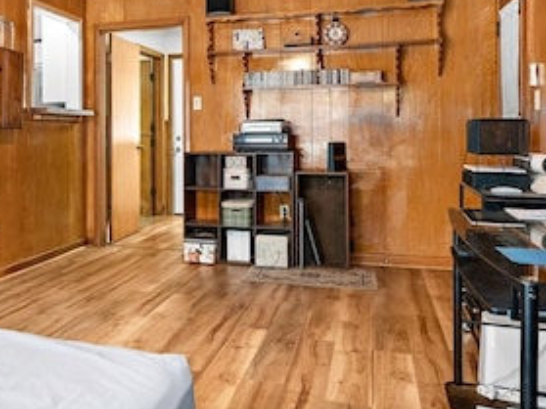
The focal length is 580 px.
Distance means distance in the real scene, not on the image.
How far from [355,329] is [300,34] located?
2.71 metres

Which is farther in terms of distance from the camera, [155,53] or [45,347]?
[155,53]

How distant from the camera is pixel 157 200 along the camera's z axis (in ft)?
25.6

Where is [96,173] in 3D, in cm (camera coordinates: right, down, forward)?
(-171, -30, 543)

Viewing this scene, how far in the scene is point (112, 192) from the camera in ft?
18.5

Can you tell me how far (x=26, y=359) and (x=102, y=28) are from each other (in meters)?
4.69

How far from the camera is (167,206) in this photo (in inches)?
314

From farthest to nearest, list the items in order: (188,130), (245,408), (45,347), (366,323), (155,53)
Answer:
(155,53) > (188,130) > (366,323) > (245,408) > (45,347)

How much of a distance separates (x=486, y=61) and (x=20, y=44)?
3647mm

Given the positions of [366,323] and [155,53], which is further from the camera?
[155,53]

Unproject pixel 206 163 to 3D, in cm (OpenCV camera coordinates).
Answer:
(-61, -37, 514)

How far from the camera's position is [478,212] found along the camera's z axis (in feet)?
8.10

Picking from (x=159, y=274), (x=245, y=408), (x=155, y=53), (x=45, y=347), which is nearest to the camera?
(x=45, y=347)

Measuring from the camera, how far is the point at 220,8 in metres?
4.98

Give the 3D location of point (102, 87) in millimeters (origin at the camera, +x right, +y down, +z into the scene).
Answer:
(-1646, -1134, 5374)

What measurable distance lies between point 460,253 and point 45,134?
3525mm

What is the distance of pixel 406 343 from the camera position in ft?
10.5

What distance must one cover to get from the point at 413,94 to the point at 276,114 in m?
1.11

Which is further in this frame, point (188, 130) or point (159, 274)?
point (188, 130)

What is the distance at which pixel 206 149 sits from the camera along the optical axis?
5.28 meters

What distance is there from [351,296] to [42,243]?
2520 mm

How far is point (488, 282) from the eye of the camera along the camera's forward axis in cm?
224

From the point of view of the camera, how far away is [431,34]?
488cm
